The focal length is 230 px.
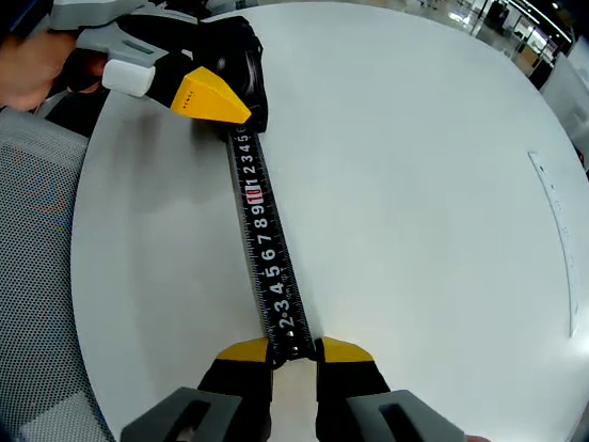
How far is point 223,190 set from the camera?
0.156 m

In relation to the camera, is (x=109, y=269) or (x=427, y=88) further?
(x=427, y=88)

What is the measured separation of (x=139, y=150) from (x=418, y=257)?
257 mm

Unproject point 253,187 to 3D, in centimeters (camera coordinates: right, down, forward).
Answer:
(-2.4, -2.0, 13.2)

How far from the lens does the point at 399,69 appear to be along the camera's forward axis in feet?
0.666

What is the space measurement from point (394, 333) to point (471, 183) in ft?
0.486

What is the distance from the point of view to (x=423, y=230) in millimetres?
145

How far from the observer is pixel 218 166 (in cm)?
16.3

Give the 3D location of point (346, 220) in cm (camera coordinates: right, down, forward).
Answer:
(3.4, 0.0, 14.8)

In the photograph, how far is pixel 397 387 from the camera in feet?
0.366

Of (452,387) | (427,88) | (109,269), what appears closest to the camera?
(452,387)

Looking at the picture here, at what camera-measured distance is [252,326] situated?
128 mm

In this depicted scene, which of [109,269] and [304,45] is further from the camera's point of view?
[304,45]

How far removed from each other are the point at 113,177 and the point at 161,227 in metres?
0.092

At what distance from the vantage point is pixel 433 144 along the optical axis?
16.9 cm

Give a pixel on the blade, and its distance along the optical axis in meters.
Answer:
[267, 256], 0.117 meters

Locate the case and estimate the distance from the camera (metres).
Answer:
[238, 67], 0.129 metres

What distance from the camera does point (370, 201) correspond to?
152mm

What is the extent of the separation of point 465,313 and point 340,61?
272 mm
